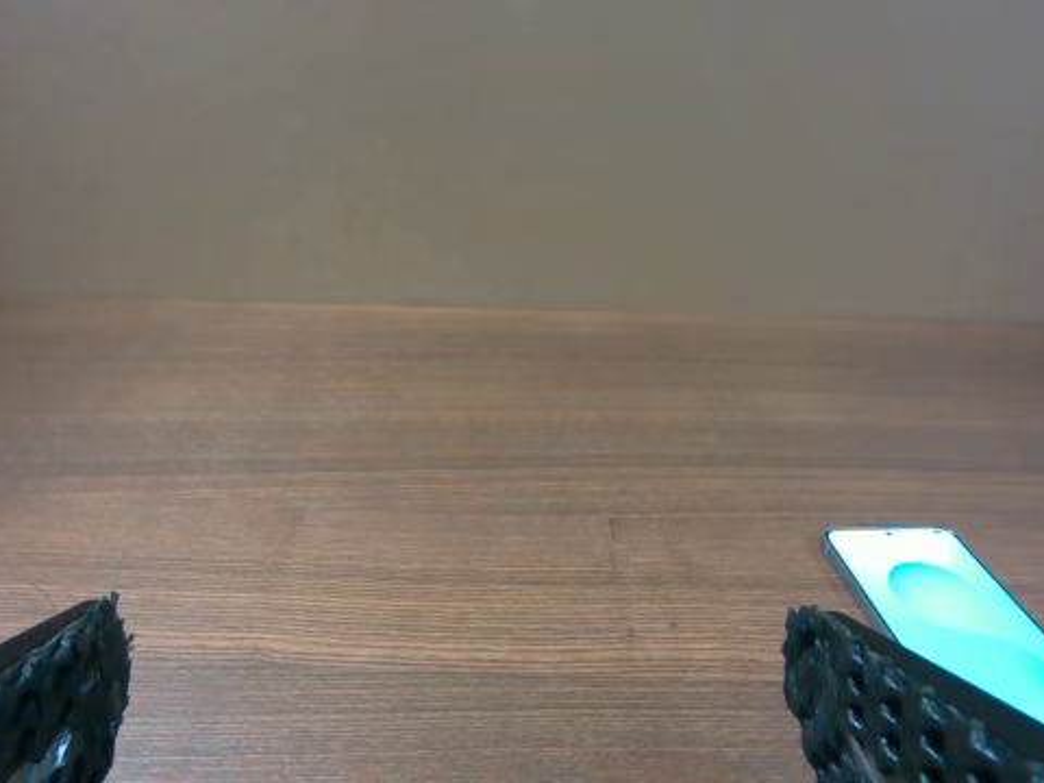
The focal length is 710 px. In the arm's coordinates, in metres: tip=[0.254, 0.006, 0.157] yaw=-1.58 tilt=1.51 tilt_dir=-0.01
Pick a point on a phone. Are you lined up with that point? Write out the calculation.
Phone: at (927, 588)
Going straight down, the gripper lands: below the image
Offset right in the image ≈ 0.221 m
Offset up in the image ≈ 0.178 m
Image right, in the arm's axes = (cos(yaw), sin(yaw)) = (cos(-1.58), sin(-1.58)) = (-0.009, -1.000)
Image up, in the arm's axes = (-sin(yaw), cos(yaw)) = (1.000, -0.009)
Move = offset right × image right + offset up × image up = 0.221 × (-0.009, -1.000) + 0.178 × (1.000, -0.009) = (0.176, -0.223) m
Goal = tip + move = (0.254, 0.006) + (0.176, -0.223) = (0.430, -0.217) m
Length of the move = √(0.176² + (-0.223)²) = 0.284 m
Lined up (within 0.02 m)? 0.284 ≥ 0.02, so no
